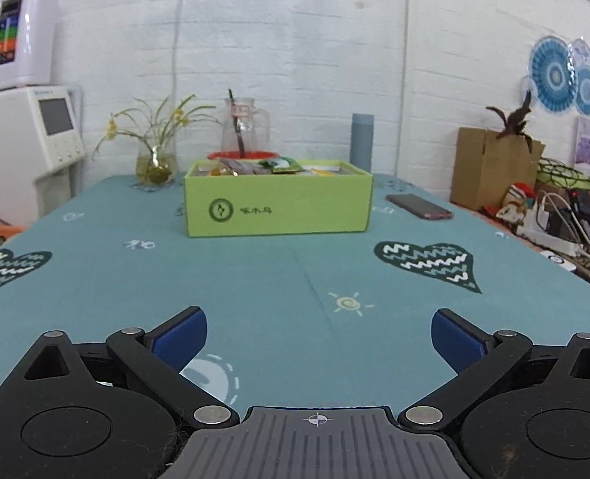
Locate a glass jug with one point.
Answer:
(245, 124)

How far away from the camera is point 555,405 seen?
0.175ft

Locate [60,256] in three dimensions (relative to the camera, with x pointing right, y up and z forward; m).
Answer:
(-0.332, -0.027, 0.429)

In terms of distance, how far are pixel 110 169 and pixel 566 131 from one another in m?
1.681

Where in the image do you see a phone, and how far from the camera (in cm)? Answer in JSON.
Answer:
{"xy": [419, 206], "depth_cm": 69.9}

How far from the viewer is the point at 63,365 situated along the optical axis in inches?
3.01

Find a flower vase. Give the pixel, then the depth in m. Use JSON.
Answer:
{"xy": [155, 161], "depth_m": 0.837}

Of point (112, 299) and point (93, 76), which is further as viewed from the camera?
point (93, 76)

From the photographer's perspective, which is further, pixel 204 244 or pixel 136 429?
pixel 204 244

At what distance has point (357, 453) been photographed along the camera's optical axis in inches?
2.04

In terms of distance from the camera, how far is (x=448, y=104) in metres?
1.027

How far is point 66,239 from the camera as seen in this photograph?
0.492m

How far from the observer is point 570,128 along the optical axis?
1.118 metres

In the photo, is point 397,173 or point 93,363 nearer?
point 93,363

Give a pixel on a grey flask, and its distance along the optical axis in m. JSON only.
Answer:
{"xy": [361, 141], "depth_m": 0.893}

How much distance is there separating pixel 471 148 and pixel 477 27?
17.27 inches

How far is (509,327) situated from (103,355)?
1.158 ft

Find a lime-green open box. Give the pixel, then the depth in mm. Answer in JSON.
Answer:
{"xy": [278, 203], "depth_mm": 524}

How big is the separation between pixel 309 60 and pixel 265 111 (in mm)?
215

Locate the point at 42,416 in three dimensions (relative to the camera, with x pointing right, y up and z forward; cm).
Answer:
(-5.2, -3.6, 5.3)

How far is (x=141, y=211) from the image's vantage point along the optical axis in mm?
639

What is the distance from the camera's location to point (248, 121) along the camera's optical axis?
88.7 cm
